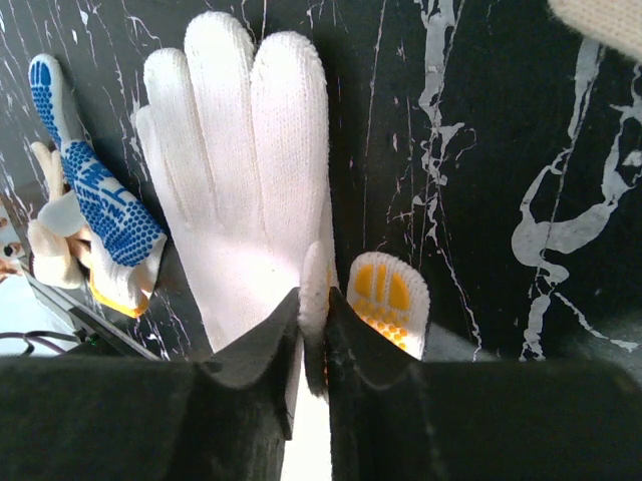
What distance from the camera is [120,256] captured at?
0.246 metres

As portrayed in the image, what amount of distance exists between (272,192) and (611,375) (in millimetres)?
125

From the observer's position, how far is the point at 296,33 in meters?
0.129

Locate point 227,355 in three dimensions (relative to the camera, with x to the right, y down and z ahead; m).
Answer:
(-0.020, 0.023, 0.083)

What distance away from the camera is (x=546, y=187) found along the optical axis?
99 millimetres

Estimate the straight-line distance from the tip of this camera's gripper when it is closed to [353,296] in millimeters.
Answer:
15

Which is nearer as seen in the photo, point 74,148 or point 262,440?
point 262,440

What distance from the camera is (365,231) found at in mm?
143

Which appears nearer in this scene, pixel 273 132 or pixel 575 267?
pixel 575 267

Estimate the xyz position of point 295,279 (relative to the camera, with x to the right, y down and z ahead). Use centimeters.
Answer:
(-1.1, 1.4, 15.8)

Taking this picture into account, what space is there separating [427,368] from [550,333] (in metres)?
0.100

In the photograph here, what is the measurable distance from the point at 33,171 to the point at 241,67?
365 millimetres

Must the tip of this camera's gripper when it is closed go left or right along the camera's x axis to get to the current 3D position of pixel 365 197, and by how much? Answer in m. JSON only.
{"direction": "right", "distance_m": 0.018}

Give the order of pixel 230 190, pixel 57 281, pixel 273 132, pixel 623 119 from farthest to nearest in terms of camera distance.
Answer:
pixel 57 281 → pixel 230 190 → pixel 273 132 → pixel 623 119

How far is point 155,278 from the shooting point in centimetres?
28.1

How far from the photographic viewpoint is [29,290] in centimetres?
64.2

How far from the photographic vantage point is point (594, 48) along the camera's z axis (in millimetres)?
83

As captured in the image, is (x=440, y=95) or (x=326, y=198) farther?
(x=326, y=198)

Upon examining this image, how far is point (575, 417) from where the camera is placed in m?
0.031

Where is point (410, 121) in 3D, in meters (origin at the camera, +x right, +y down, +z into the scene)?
(0.026, -0.036, 0.116)

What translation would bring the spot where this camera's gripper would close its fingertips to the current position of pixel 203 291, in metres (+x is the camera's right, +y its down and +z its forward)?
(-0.061, 0.005, 0.061)

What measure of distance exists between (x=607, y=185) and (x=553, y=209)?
0.042ft

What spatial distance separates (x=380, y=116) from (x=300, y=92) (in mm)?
26

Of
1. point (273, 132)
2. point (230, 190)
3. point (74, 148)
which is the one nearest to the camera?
point (273, 132)

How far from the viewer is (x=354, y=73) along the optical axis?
0.398 ft

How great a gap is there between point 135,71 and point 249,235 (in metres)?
0.112

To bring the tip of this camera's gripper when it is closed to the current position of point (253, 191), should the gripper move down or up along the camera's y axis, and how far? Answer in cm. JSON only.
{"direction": "up", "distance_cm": 4.0}
